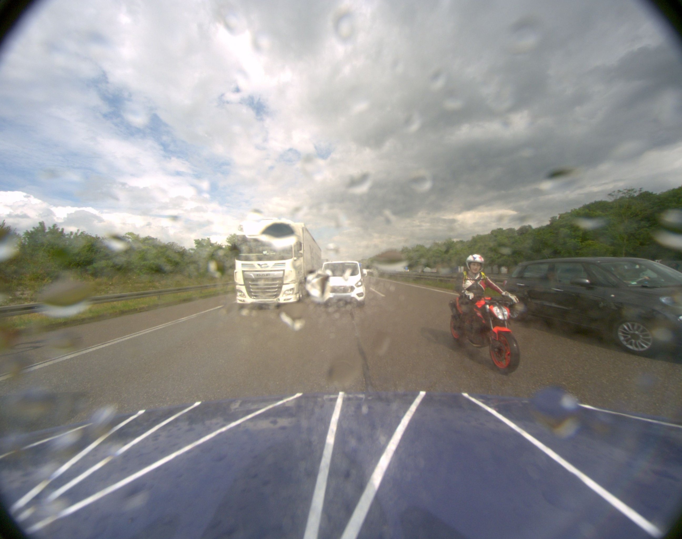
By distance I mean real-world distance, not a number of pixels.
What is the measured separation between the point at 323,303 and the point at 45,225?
68.8ft

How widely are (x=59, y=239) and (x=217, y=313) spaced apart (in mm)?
15834

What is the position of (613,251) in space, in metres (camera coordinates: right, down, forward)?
(41.51, -3.19, 36.65)

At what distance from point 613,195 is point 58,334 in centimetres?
5625

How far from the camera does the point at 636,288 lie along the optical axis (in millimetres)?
4711

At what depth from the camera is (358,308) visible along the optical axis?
33.3ft

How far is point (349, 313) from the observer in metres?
9.29

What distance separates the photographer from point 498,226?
61.2m

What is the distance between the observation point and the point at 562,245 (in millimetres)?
39640

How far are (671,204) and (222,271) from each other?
80726 millimetres

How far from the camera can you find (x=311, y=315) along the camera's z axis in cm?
889

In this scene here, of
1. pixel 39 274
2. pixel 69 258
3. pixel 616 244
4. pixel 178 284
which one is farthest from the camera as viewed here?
pixel 616 244

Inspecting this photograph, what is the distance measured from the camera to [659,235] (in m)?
44.2

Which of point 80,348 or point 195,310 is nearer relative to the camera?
point 80,348

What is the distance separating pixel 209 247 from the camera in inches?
1384

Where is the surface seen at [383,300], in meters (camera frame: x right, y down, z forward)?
(2.15, 1.46, 12.43)

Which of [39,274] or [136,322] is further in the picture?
[39,274]

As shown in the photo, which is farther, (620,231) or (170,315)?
(620,231)

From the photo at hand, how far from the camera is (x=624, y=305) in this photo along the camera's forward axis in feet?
13.1

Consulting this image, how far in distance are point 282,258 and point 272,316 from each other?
2367mm

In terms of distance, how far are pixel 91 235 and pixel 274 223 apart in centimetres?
2001

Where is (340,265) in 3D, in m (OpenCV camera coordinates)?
(-0.10, -0.32, 10.85)

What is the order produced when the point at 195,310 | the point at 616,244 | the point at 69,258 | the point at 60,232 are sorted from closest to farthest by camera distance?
the point at 195,310 → the point at 69,258 → the point at 60,232 → the point at 616,244
